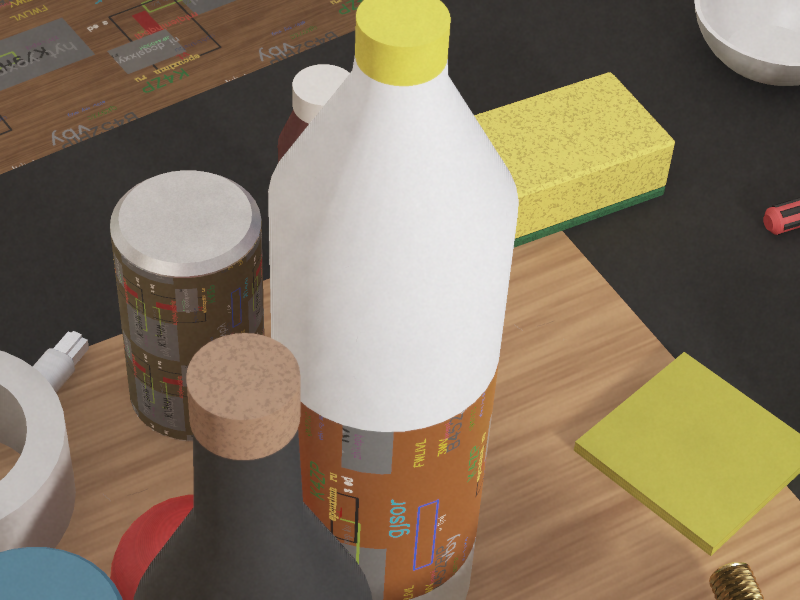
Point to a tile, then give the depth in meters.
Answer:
(695, 452), 0.810 meters

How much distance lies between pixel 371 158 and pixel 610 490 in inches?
11.97

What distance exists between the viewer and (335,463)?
0.64 m

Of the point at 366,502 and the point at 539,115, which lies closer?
the point at 366,502

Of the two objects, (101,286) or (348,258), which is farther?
(101,286)

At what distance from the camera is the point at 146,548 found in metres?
0.69

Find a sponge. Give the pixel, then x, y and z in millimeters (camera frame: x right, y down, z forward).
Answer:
(578, 154), at (95, -77, 901)

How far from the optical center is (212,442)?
448 millimetres

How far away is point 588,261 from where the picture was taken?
35.58 inches

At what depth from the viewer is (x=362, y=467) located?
0.64 meters

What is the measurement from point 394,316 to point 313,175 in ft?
0.18

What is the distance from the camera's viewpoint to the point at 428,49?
0.53m

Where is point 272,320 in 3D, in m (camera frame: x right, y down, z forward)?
(-0.047, 0.008, 0.628)

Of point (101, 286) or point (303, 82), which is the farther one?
point (101, 286)

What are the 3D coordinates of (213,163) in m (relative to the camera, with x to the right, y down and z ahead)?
(-0.104, -0.076, 0.944)

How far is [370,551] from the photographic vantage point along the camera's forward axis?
2.228ft

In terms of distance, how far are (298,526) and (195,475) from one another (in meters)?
0.04

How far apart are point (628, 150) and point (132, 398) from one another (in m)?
0.30

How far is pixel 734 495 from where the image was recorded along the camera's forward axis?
0.79 meters
